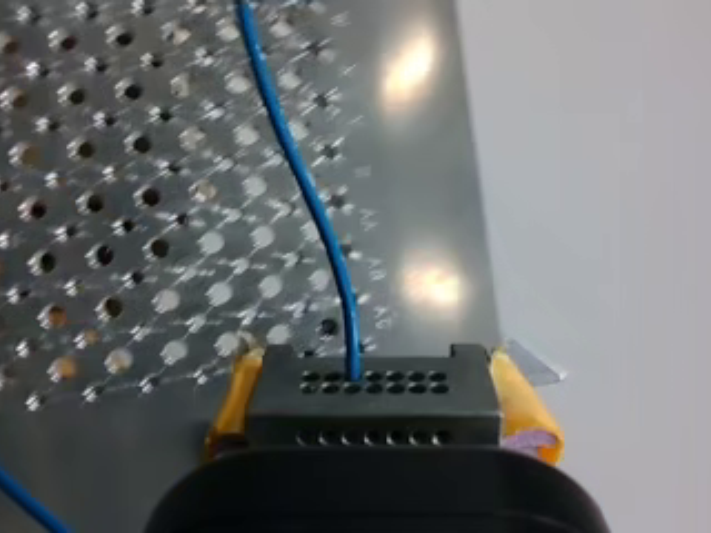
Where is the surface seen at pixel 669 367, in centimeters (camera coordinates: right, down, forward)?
(14.6, 4.7, 31.0)

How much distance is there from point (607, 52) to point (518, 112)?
5.1 cm

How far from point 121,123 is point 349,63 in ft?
0.297

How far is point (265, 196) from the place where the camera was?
0.261 m

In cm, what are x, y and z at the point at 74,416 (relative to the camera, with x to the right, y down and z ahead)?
(-10.4, 5.5, 24.8)

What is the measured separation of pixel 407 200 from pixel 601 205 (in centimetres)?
9.3

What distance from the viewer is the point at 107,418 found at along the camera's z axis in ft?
0.820

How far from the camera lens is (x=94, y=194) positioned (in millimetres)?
250

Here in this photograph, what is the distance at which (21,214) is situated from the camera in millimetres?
245

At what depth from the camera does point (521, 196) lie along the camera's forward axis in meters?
0.293

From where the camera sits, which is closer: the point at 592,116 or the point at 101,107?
the point at 101,107

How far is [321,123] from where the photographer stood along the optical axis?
0.266 m

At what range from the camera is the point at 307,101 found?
0.869ft

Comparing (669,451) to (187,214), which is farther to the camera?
(669,451)

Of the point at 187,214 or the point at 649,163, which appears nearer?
the point at 187,214

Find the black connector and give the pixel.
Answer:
[374, 394]

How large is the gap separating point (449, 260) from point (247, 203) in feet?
0.279

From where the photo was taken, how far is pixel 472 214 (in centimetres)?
27.7
